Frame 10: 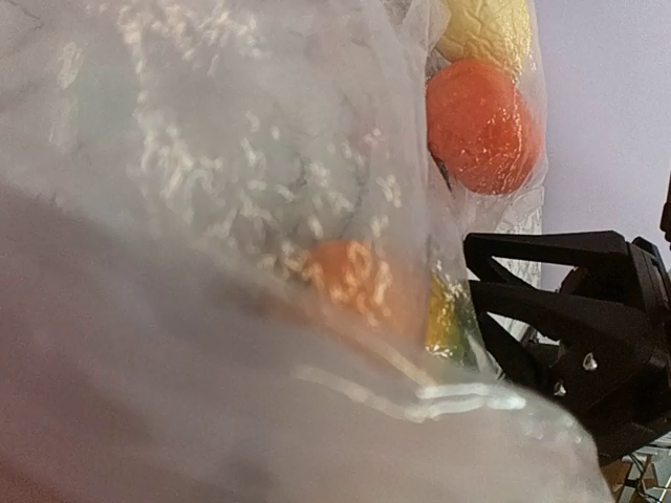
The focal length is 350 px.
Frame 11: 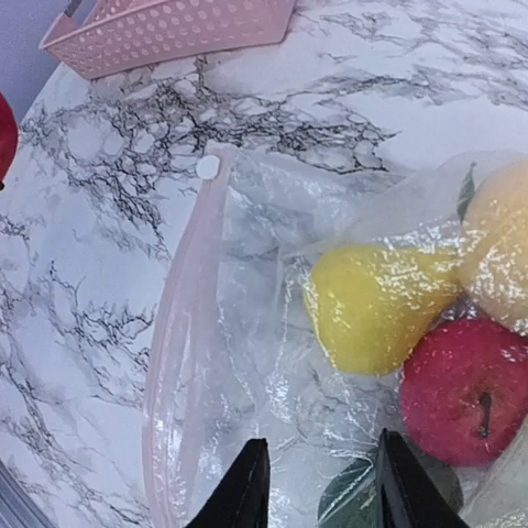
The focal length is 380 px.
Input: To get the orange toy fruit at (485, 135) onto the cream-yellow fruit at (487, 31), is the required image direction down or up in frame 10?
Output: up
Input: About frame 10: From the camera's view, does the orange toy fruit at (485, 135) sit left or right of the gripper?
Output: right
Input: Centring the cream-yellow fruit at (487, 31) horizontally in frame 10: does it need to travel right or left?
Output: left
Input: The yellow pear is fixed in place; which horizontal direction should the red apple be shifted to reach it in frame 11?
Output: left
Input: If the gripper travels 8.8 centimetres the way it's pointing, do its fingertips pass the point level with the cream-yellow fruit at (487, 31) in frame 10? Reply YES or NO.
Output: NO
